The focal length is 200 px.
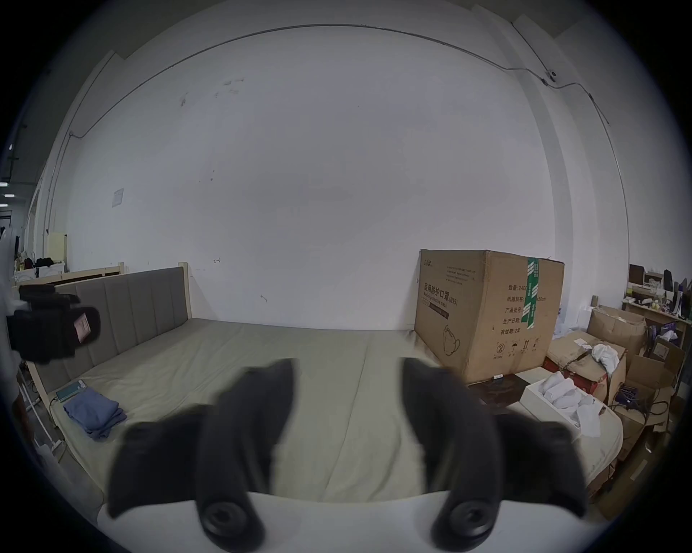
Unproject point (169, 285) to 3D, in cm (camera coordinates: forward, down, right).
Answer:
(92.0, 5.1, -105.1)

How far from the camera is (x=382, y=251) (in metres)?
1.149

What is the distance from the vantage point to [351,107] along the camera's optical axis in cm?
103.6

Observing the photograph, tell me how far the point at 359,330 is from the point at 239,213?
1012 millimetres

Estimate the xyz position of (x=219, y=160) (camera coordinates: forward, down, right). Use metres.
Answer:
(1.053, -0.782, -0.847)

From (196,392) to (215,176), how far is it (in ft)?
4.093

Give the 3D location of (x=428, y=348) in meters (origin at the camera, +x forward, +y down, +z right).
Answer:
(0.930, 0.358, 0.414)

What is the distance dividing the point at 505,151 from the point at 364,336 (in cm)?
169.2

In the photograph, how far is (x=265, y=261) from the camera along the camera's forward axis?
1139 mm

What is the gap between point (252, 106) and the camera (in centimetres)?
101.0

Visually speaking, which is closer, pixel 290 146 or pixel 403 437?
pixel 403 437

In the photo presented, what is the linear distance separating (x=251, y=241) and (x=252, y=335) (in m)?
0.545

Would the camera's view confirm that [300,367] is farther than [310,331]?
No

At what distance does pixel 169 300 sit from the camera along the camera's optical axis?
92.0 cm

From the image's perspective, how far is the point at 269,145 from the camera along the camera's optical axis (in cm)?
105.7

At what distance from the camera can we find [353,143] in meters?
1.069

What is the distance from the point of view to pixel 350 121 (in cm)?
104.9

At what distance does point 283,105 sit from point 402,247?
124.4 centimetres

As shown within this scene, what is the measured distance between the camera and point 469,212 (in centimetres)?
111.1

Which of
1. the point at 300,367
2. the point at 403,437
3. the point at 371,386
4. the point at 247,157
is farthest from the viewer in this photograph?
the point at 247,157

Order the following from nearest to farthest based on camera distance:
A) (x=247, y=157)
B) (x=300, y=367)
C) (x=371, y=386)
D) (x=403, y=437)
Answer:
(x=403, y=437), (x=371, y=386), (x=300, y=367), (x=247, y=157)

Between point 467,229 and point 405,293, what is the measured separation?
57.5 centimetres

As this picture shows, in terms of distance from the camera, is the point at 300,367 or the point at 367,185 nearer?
the point at 300,367
